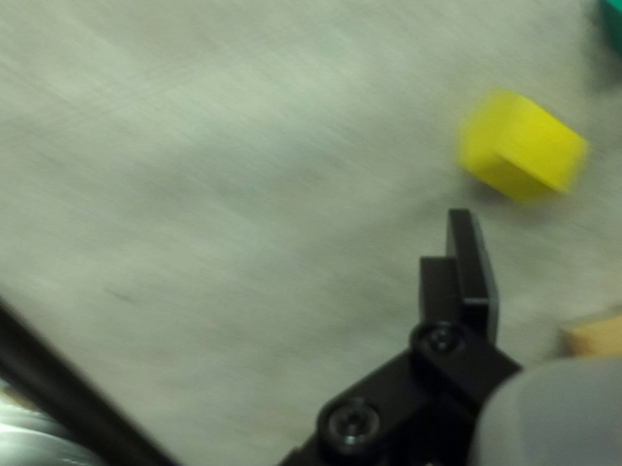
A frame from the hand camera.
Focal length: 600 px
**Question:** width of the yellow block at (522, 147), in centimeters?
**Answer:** 5.6 centimeters

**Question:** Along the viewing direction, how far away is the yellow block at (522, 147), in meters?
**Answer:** 0.250 meters

